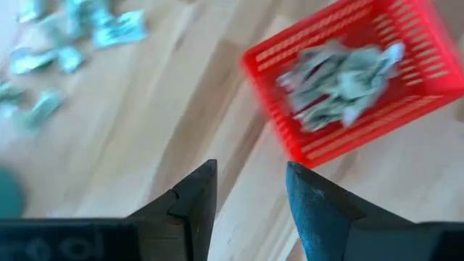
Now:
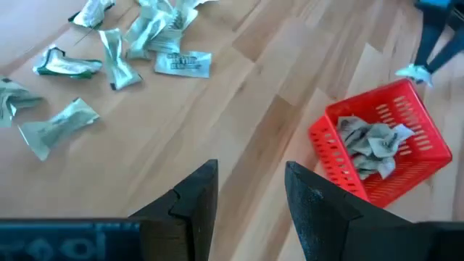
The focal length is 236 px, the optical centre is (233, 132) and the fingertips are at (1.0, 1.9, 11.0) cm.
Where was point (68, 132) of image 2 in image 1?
[46, 116]
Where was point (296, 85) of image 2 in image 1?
[247, 19]
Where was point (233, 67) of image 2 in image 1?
[170, 17]
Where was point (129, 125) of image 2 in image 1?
[85, 102]
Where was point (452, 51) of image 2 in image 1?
out of view
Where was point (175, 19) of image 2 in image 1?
out of view
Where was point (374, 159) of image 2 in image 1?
[343, 101]
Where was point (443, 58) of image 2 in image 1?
out of view
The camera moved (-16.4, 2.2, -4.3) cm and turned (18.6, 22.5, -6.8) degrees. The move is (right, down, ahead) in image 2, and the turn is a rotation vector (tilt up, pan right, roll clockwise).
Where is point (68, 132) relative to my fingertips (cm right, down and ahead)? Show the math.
In image 1: (46, 116)
Lens distortion: small
Corrected for the turn = (46, 116) rotated by (-18.6, -22.5, 6.8) degrees = (-197, 164)
Shift in x = -197 - 68 = -265 px
Pixels from centre = -197 - 233 = -430 px
Depth = (focal length × move right - pixels from centre × move ahead) / shift = (236 × (-16.4) - (-430) × (-4.3)) / (-265) = (-3870.4 - 1849) / (-265) = -5719.4 / (-265) = 21.6 cm
Right of the camera ≈ -15.3 cm
Down from the camera ≈ 0.0 cm
Offset = (right, down, depth) - fingertips = (-15.3, 0.0, 21.6) - (1.0, 1.9, 11.0) = (-16.3, -1.9, 10.6) cm
Is that point where the fingertips would close? no
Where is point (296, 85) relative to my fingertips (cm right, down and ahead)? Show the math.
In image 1: (247, 19)
Lens distortion: small
Corrected for the turn = (247, 19) rotated by (-18.6, -22.5, 6.8) degrees = (162, 98)
Shift in x = 162 - 296 = -134 px
Pixels from centre = 162 - 233 = -71 px
Depth = (focal length × move right - pixels from centre × move ahead) / shift = (236 × (-16.4) - (-71) × (-4.3)) / (-134) = (-3870.4 - 305.3) / (-134) = -4175.7 / (-134) = 31.2 cm
Right of the camera = (x - centre x) × depth / focal length = (296 - 233) × 31.2 / 236 = 8.3 cm
Down from the camera = (y - centre y) × depth / focal length = (85 - 132) × 31.2 / 236 = -6.2 cm
Offset = (right, down, depth) - fingertips = (8.3, -6.2, 31.2) - (1.0, 1.9, 11.0) = (7.3, -8.1, 20.2) cm
Is that point where the fingertips would close? no
